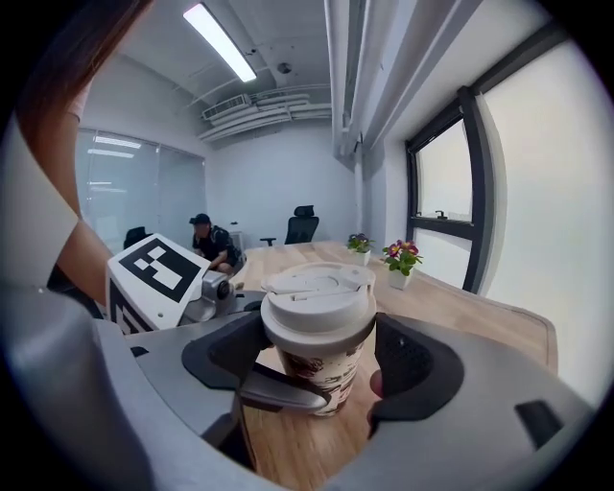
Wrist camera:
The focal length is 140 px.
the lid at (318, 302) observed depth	0.3ft
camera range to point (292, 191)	8.7ft
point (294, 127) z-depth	7.8ft
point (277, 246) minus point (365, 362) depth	3.1ft
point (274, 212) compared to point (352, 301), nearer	Point (352, 301)
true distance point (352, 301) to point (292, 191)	9.2ft
